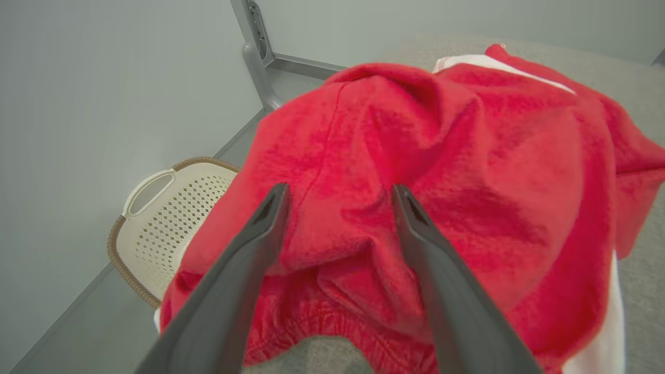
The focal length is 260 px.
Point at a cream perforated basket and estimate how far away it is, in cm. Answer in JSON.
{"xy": [166, 218], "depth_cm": 51.3}
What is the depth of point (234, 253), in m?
0.073
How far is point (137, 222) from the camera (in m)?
0.466
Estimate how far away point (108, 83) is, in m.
0.371
